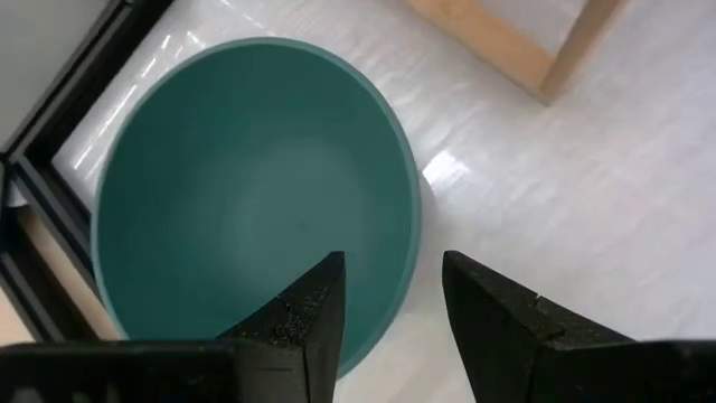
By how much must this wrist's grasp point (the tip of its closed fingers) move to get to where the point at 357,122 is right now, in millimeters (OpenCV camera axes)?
(-12, -57, 61)

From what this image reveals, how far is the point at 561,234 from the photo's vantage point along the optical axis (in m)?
0.18

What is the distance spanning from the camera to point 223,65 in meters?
0.17

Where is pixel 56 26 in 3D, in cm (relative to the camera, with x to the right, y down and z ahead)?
(-21.9, -12.8, 25.8)

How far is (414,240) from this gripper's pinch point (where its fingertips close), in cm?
2.8

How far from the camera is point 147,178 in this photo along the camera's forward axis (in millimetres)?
180

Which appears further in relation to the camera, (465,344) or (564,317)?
(465,344)

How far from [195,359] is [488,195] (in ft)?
0.60

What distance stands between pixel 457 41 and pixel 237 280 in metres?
0.18

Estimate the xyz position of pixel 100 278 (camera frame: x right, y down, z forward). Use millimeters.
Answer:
(-113, 32, 155)

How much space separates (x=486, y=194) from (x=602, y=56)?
9.2cm

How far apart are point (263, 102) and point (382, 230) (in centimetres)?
9.1

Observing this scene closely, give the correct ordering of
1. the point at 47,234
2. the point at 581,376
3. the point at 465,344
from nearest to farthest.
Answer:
the point at 581,376
the point at 465,344
the point at 47,234

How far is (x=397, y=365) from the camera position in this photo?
0.20 meters

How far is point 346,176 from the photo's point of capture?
0.668 feet

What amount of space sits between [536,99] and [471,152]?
0.04 meters

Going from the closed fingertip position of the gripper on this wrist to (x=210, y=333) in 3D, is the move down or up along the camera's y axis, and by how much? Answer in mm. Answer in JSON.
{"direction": "down", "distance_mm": 45}

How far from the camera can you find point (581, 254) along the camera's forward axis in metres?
0.18

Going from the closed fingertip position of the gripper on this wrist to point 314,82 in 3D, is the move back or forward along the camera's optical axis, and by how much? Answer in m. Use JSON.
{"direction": "forward", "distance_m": 0.060}

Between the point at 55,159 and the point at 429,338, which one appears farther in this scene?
the point at 55,159

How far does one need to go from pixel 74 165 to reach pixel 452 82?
277mm

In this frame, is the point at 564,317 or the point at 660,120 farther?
the point at 660,120

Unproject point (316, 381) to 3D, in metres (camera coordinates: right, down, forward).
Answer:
(-0.008, 0.033, 0.068)

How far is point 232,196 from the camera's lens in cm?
21.5

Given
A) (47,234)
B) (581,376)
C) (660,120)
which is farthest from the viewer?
(47,234)

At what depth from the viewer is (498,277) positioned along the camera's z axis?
0.09 meters

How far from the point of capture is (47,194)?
0.25 m
